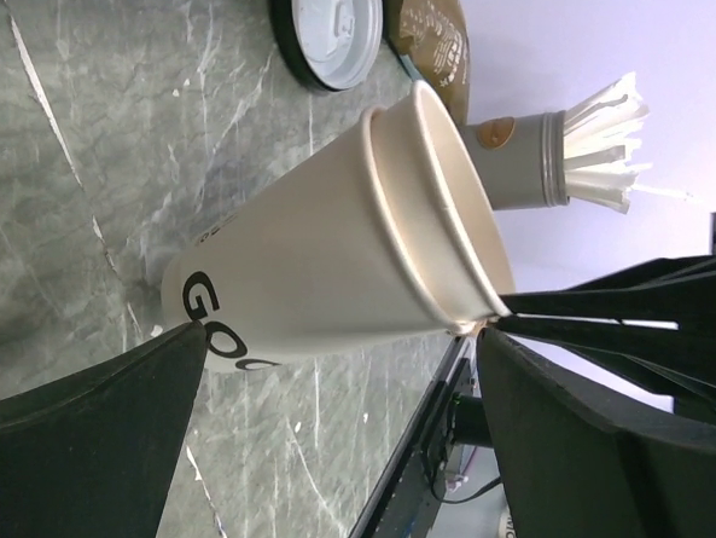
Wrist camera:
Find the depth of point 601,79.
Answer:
Around 65.4 cm.
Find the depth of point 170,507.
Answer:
Around 23.5 cm.
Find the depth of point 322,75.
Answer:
Around 33.4 cm.
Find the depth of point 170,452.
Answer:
Around 12.4 cm.
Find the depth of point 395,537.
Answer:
Around 47.4 cm.
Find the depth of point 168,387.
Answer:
Around 12.2 cm.
